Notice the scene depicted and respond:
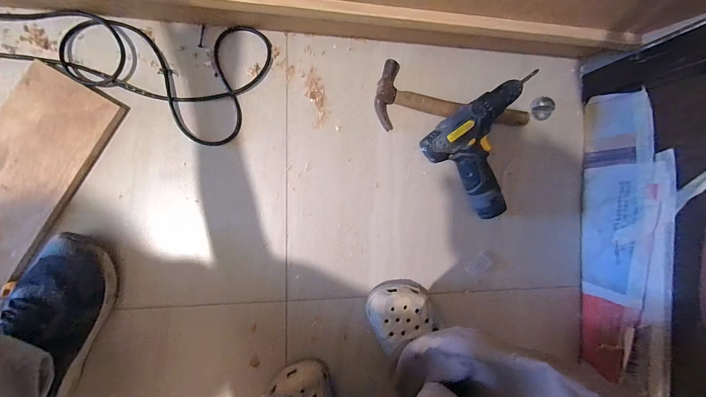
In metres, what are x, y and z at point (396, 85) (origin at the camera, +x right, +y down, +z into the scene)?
(0.078, -0.203, 0.534)

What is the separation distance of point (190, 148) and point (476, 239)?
0.529 metres

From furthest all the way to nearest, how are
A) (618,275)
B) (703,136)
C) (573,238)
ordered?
(573,238) > (618,275) > (703,136)

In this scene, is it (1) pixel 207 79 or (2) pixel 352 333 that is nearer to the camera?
(1) pixel 207 79

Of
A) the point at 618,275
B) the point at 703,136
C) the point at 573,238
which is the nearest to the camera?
the point at 703,136

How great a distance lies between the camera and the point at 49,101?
43.4 cm

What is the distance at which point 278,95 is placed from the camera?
1.642ft

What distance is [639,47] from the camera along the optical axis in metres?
0.482

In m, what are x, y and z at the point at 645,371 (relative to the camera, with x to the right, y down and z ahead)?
(0.478, 0.283, 0.485)

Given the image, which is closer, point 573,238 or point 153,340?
point 153,340

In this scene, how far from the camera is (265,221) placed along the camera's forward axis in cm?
50.3

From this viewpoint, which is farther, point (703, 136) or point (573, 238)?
point (573, 238)

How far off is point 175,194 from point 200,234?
0.076 metres

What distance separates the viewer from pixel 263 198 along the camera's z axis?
1.645ft

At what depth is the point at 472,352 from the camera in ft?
0.961

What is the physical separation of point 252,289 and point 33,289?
279 mm

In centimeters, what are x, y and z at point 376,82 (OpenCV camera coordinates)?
(4.1, -20.4, 52.1)

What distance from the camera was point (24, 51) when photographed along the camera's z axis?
17.44 inches

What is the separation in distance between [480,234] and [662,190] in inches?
10.74

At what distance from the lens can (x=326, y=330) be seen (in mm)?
531

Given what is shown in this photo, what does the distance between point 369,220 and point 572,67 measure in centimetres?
49.8

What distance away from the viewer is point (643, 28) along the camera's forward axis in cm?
43.7

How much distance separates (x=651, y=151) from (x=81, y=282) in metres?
0.892
